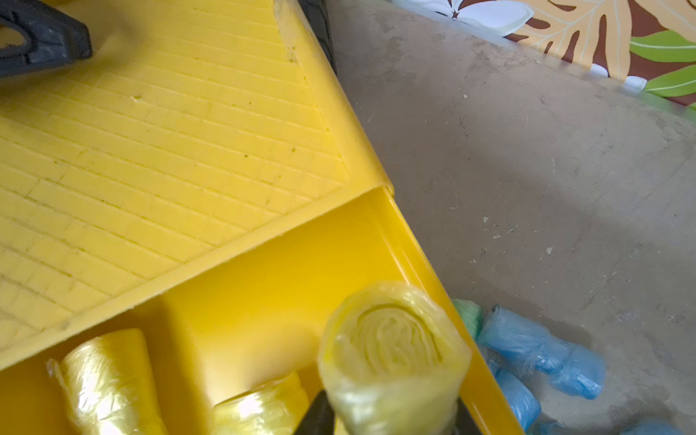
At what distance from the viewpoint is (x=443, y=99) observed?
0.407 m

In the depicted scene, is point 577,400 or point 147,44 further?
point 577,400

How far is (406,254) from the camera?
157 mm

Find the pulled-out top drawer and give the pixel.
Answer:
(253, 277)

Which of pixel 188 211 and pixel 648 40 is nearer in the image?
pixel 188 211

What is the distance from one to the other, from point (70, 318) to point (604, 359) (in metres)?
0.377

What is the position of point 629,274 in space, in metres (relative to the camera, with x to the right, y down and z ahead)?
(0.284, 0.054, 0.284)

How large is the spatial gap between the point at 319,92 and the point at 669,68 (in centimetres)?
46.0

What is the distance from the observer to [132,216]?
145 mm

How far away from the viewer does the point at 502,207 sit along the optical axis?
0.337 m

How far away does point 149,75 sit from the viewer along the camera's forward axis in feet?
0.580

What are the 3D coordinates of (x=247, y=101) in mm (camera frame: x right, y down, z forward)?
(-46, -51, 157)

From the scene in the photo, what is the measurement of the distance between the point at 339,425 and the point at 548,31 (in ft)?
1.683

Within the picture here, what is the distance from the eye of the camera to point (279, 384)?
0.468 ft

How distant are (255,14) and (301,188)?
10.6 cm

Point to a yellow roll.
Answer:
(389, 364)

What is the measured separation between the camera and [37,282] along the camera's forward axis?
141mm

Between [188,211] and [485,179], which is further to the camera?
[485,179]

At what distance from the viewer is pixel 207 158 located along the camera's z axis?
0.149 m
